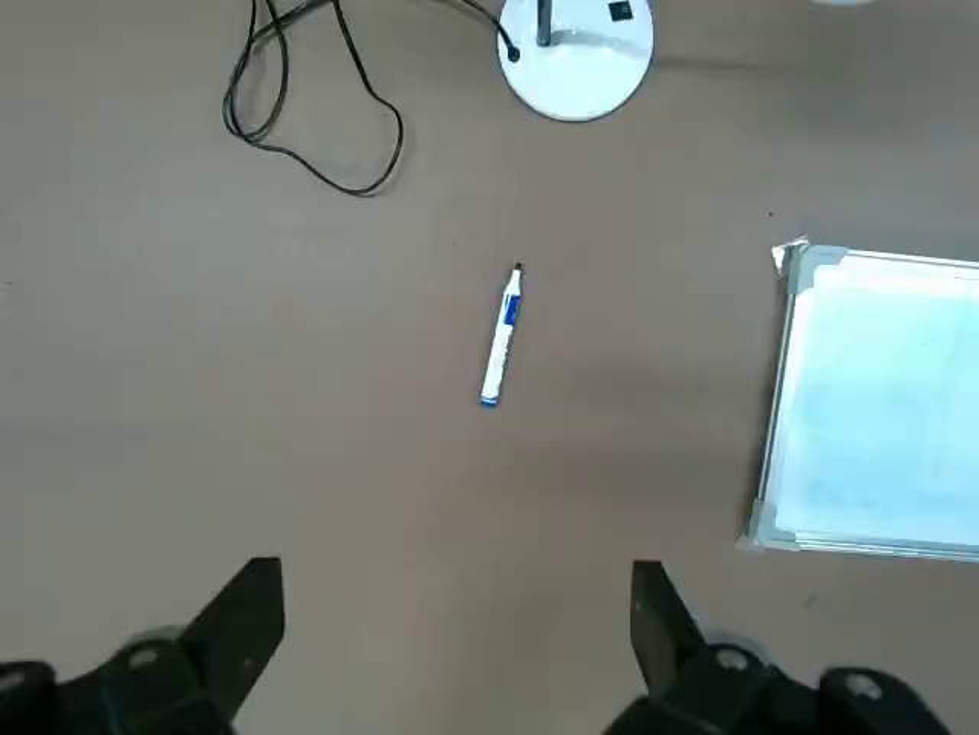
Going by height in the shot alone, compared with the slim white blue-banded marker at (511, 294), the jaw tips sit lower.
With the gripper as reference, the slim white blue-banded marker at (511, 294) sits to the right.
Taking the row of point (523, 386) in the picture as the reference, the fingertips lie below it.
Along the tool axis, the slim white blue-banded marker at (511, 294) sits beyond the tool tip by 40.5 centimetres.
